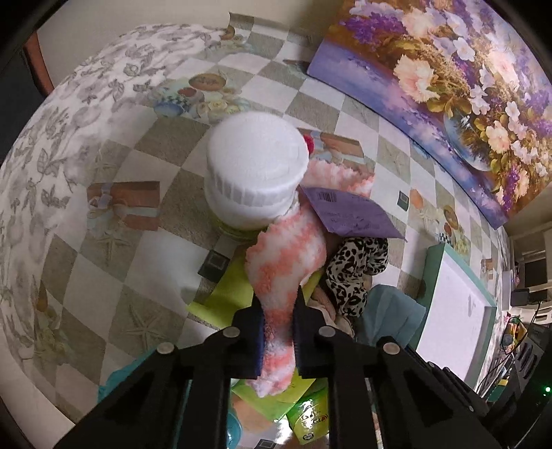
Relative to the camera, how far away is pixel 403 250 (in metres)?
0.227

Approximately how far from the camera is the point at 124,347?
0.139 meters

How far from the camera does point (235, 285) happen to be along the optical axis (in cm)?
17.0

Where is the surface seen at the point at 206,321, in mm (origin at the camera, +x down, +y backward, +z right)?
(66, -153, -54)

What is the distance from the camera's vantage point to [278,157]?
9.5 centimetres

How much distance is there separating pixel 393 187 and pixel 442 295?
0.174 metres

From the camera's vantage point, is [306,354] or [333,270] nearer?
[306,354]

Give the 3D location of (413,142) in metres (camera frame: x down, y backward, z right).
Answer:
(-0.166, -0.287, 0.243)

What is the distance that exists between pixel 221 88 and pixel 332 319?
288 mm

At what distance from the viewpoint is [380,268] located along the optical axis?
0.190m

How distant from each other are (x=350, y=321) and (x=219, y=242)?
0.132 metres

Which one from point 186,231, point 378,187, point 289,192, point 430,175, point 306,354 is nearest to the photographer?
point 306,354

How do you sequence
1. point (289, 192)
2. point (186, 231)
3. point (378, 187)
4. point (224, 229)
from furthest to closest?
point (378, 187) → point (186, 231) → point (224, 229) → point (289, 192)

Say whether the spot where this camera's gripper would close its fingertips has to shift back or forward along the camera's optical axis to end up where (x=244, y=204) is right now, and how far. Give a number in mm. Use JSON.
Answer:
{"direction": "back", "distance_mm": 27}

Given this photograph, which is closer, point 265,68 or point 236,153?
point 236,153

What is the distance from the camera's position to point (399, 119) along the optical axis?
26.9cm

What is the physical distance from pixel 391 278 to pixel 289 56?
1.243 feet

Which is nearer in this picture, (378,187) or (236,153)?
(236,153)

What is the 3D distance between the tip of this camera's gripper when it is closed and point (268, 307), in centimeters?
2.5

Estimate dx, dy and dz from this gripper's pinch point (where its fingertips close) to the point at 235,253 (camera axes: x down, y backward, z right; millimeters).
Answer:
(-20, -52, -34)

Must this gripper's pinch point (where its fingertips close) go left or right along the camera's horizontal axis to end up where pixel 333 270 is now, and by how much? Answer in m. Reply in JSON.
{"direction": "right", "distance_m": 0.045}

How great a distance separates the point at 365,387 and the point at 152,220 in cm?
19.5

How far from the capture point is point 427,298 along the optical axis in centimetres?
19.6

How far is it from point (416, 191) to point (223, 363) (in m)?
0.318

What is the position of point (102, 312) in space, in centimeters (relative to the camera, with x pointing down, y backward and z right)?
(7.0, -14.0, -16.2)

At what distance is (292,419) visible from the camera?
138mm

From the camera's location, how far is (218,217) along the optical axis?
130 millimetres
